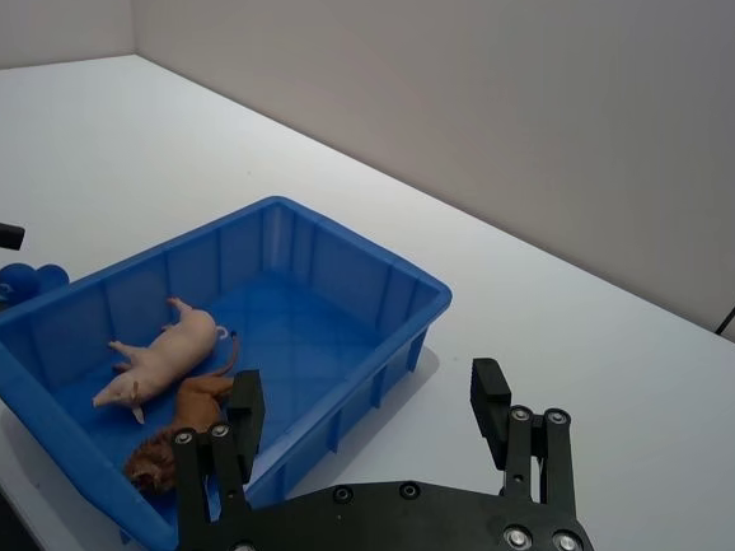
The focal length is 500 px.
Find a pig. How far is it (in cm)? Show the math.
Position in the image: (183, 345)
Opposite edges: (104, 405), (197, 309)
Span in pixels = sqrt((197 - 104)**2 + (405 - 309)**2) = 134 px
Physical span ~ 8.6 cm
Distance from the camera = focal length * physical span / span in pixels = 500 * 8.6 / 134 = 32.1 cm
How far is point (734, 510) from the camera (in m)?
0.324
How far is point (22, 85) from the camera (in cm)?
73.1
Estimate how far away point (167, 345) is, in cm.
33.5
